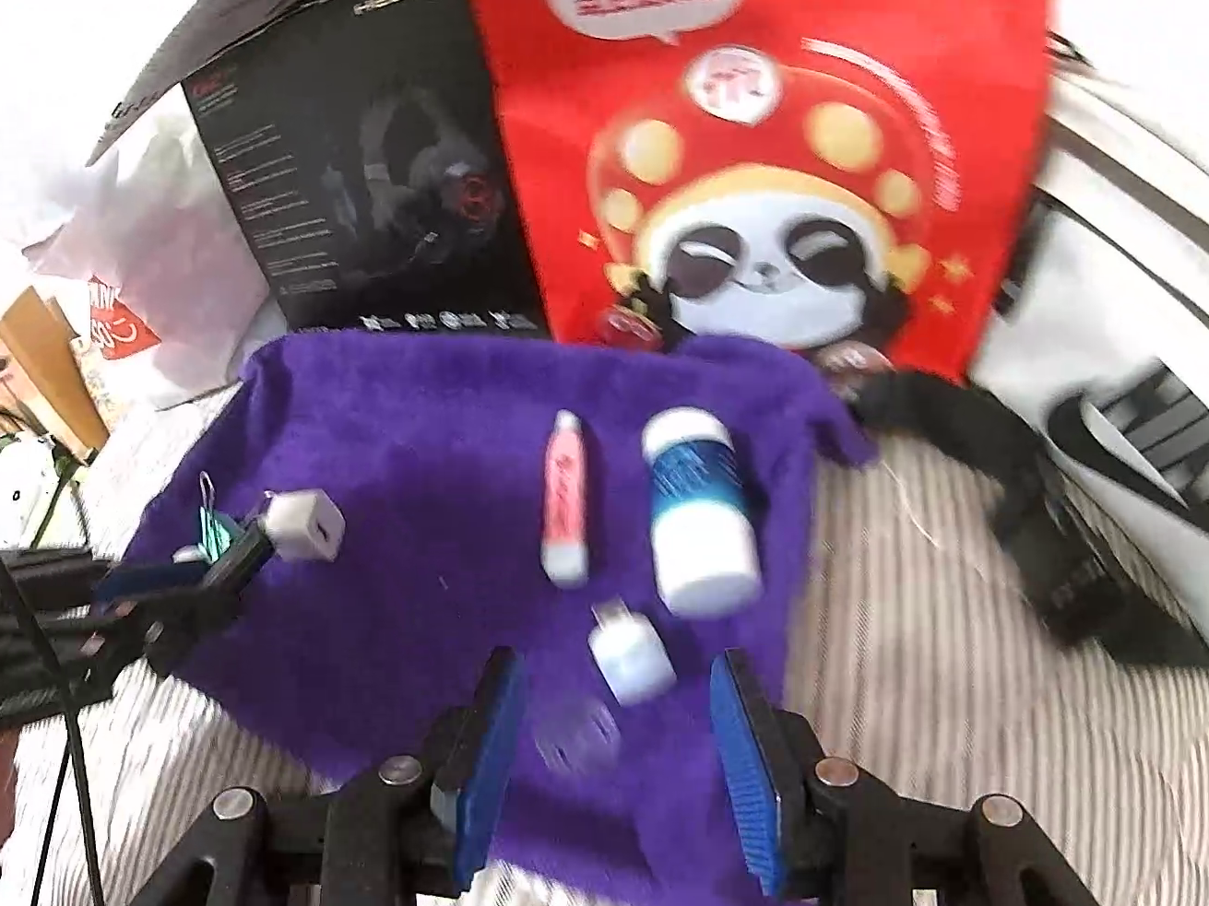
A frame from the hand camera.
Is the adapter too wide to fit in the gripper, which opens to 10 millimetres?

Yes.

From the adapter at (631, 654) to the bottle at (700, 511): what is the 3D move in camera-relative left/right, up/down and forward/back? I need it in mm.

25 millimetres to the right / 48 millimetres up / 14 millimetres forward.

